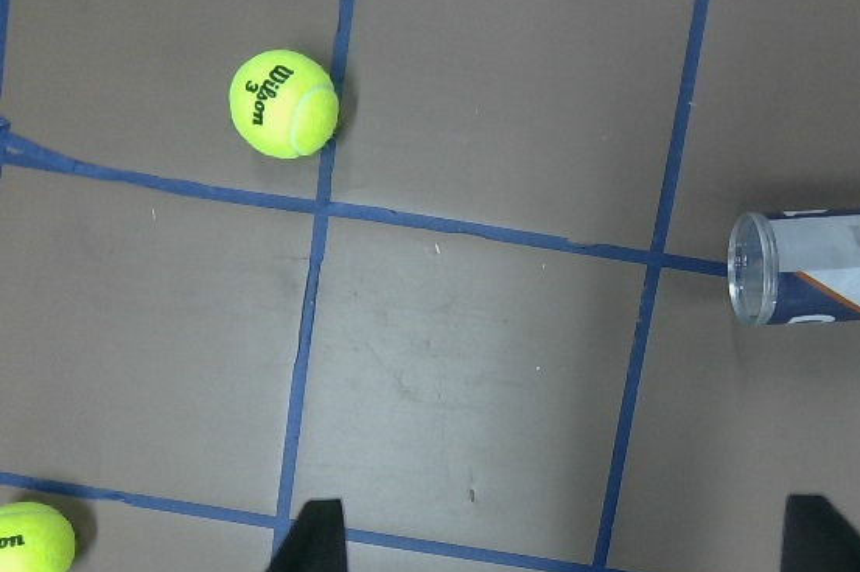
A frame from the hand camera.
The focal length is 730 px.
Not the length, the width: how wide is the tennis ball near (x=282, y=95)?
(a) 6 cm (b) 12 cm (c) 3 cm
(a) 6 cm
What's the distance from my viewpoint to the tennis ball near (x=282, y=95)?
(a) 44 cm (b) 80 cm
(a) 44 cm
